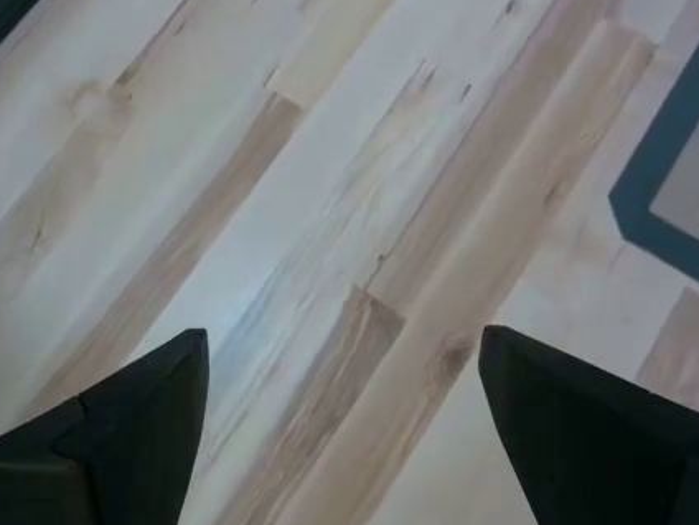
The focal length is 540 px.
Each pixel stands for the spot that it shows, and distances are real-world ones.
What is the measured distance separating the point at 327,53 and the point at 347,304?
18.0 centimetres

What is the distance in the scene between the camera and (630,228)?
35.9 cm

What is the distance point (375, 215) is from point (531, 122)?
4.94 inches

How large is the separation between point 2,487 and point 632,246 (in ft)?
1.24

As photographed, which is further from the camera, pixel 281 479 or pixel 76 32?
pixel 76 32

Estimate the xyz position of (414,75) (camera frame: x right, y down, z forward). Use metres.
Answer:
(0.045, -0.131, 0.379)

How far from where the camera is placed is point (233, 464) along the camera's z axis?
0.31m

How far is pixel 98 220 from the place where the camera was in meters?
0.34

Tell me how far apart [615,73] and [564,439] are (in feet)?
1.23

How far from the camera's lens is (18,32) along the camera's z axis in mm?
373

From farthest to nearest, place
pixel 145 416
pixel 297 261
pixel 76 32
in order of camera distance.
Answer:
pixel 76 32, pixel 297 261, pixel 145 416

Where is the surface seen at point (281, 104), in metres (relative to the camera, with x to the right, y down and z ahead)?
(-0.048, -0.110, 0.369)

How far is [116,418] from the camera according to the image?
0.215 feet

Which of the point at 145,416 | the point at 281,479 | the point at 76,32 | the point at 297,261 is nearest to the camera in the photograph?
the point at 145,416

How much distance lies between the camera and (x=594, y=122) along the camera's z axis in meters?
0.38

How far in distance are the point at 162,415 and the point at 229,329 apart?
10.18 inches

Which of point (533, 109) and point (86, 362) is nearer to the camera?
point (86, 362)

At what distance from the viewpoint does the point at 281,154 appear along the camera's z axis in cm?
36.0

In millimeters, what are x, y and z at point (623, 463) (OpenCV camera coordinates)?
(34, 25, 70)

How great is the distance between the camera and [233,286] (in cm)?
33.7

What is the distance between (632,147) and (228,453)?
32.7 cm

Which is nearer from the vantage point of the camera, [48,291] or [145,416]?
[145,416]

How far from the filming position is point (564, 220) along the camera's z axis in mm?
358
